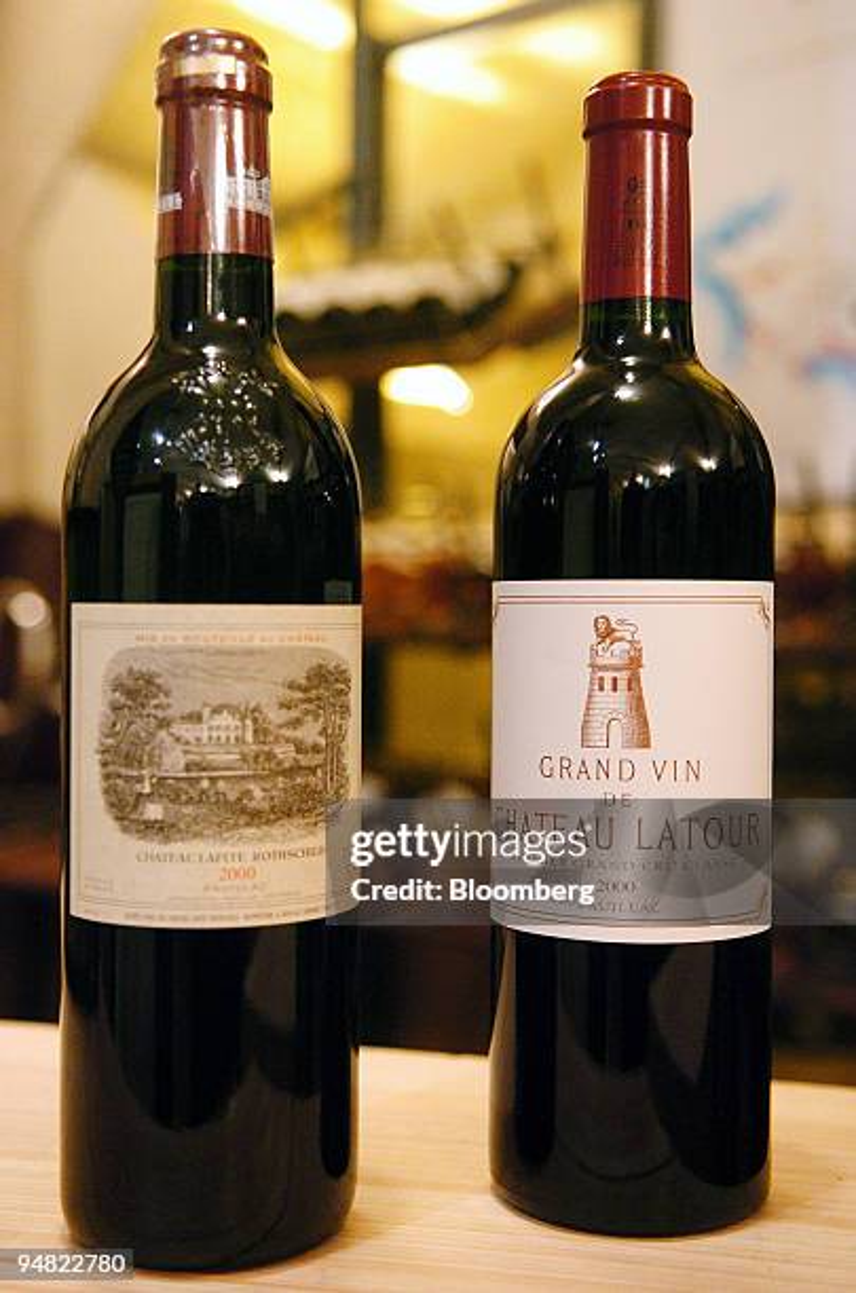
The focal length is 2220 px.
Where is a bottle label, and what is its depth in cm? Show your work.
Position in the image: (641, 748)
Edges: (607, 584), (679, 939)
Apparent span = sqrt((679 - 607)**2 + (939 - 584)**2) = 362 px
True span ~ 9.2 cm
Distance = focal length * true span / apparent span = 2220 * 9.2 / 362 = 56.4 cm
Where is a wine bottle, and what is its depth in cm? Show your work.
Position in the image: (206, 740)
Edges: (206, 1264), (214, 30)
Apparent span = sqrt((214 - 206)**2 + (1264 - 30)**2) = 1234 px
True span ~ 30.4 cm
Distance = focal length * true span / apparent span = 2220 * 30.4 / 1234 = 54.7 cm
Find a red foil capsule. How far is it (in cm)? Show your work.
Position in the image: (637, 189)
Edges: (635, 296), (639, 72)
Apparent span = sqrt((639 - 635)**2 + (296 - 72)**2) = 224 px
True span ~ 5.8 cm
Distance = focal length * true span / apparent span = 2220 * 5.8 / 224 = 57.5 cm
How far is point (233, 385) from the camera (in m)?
0.553
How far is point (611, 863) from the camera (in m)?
0.563
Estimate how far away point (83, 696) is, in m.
0.548
